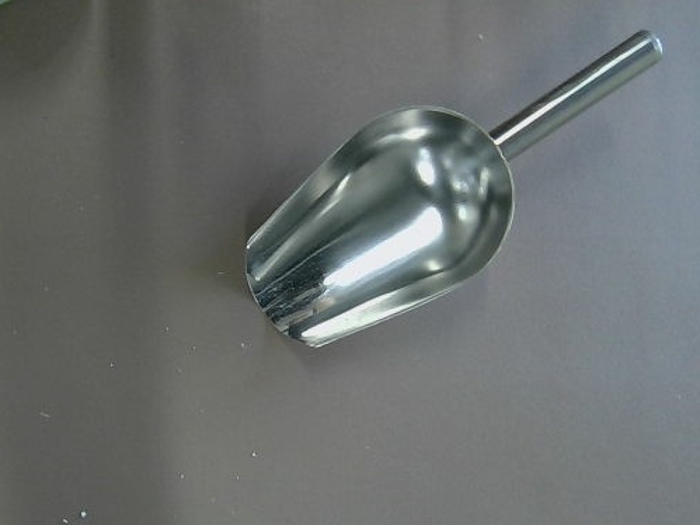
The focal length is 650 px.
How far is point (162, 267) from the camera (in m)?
0.370
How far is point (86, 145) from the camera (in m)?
0.368
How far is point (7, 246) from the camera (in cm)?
36.7
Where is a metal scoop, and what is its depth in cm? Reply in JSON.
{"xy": [387, 230], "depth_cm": 35.0}
